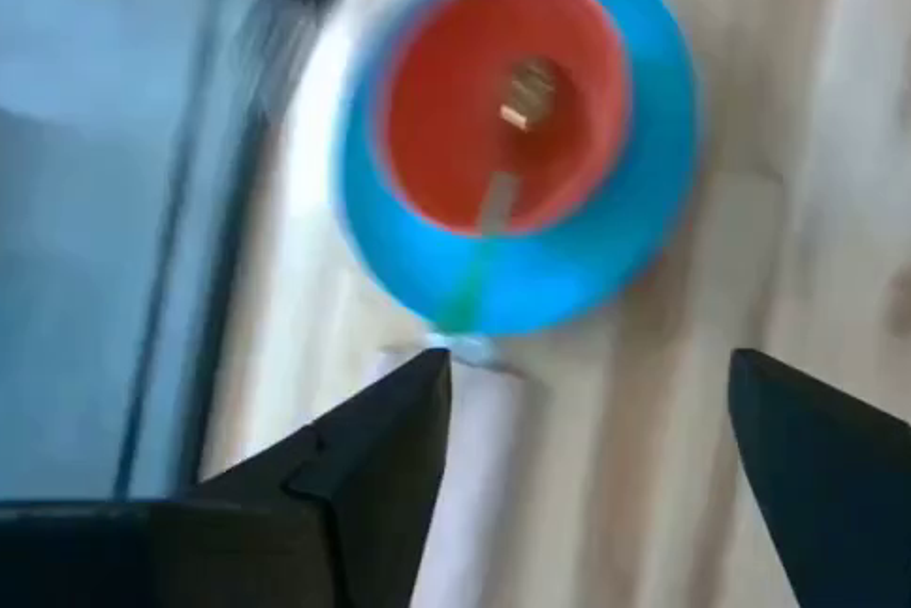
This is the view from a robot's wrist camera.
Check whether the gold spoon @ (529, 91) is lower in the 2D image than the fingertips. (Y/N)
N.
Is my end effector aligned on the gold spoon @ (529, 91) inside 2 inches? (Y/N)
Y
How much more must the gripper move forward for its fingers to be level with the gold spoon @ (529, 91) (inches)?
Roughly 11.3 inches.
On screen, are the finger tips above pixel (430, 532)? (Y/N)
Y.
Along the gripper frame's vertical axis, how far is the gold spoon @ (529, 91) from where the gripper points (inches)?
Up 1.3 inches.
